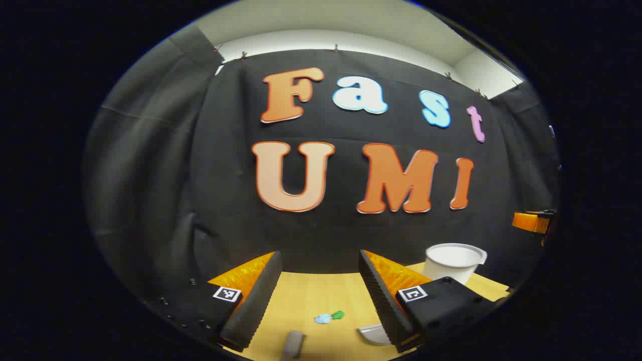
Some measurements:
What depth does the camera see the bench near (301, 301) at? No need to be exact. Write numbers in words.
Forty-seven centimetres
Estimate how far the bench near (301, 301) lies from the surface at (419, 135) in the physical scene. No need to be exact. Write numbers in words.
Ninety-six centimetres
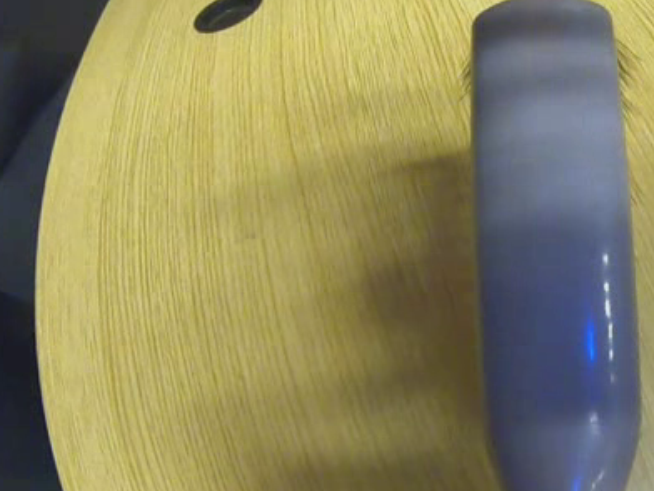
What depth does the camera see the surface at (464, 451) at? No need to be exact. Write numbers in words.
Eighteen centimetres
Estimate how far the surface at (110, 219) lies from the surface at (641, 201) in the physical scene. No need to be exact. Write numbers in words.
Twenty-seven centimetres
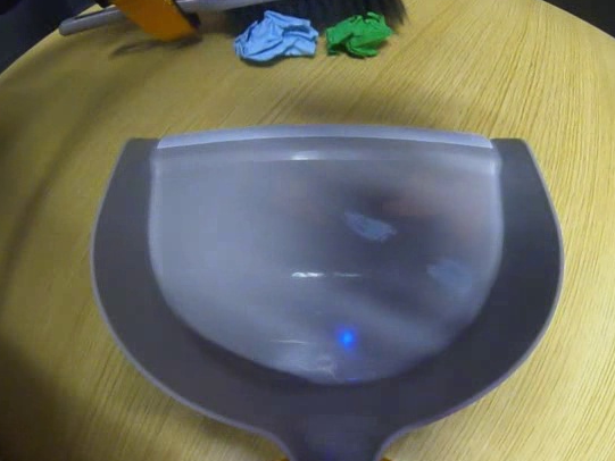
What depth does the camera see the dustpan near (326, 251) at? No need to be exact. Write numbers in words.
Sixteen centimetres
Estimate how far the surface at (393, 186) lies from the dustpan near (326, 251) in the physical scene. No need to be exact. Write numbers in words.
Five centimetres
